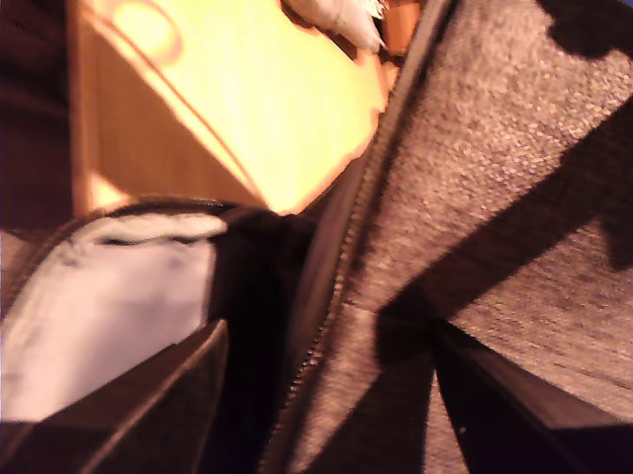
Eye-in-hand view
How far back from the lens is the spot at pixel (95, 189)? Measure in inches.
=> Roughly 9.2 in.
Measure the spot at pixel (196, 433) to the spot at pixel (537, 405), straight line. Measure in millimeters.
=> Roughly 75 mm.
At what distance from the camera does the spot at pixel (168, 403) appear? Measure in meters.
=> Roughly 0.092 m.
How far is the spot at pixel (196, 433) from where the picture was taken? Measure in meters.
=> Roughly 0.107 m.
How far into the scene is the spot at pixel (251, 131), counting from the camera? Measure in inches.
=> Roughly 13.9 in.
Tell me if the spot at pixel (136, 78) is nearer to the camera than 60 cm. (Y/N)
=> Y.
